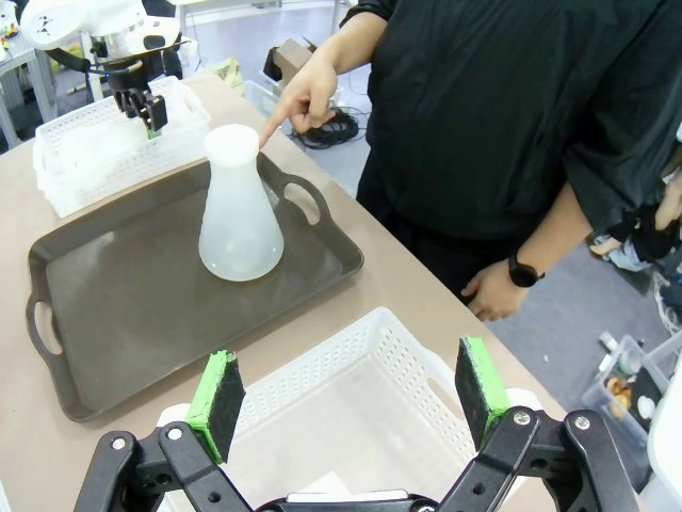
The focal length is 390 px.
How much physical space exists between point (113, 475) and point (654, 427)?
2.024 ft

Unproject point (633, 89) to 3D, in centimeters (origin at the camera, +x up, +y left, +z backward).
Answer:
(19.5, -32.3, -31.0)

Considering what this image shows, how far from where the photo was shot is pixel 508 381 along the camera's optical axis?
0.410 metres

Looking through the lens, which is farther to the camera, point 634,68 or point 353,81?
point 353,81

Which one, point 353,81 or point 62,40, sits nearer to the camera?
point 62,40

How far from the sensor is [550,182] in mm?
461

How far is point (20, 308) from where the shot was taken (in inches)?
15.19

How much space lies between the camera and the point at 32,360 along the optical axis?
1.148 ft

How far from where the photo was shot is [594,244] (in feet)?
5.567

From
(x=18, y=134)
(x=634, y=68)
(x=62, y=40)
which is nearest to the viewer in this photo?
(x=634, y=68)

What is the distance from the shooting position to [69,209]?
0.488m

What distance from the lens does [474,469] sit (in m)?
0.074

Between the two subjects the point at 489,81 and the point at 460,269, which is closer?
the point at 489,81

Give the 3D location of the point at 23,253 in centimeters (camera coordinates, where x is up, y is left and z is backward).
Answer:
(1.7, 47.5, -43.8)

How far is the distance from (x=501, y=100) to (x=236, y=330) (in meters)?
0.408

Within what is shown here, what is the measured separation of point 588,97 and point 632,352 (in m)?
1.336

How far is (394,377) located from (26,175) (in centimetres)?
72.2

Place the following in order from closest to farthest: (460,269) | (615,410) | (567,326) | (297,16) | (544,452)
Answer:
1. (544,452)
2. (460,269)
3. (615,410)
4. (567,326)
5. (297,16)

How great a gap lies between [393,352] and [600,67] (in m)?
0.396

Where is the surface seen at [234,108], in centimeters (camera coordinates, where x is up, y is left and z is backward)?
(30.8, 21.2, -70.4)

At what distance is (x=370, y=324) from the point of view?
14.42 inches

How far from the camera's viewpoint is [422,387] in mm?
364

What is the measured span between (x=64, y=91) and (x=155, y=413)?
339.3 centimetres
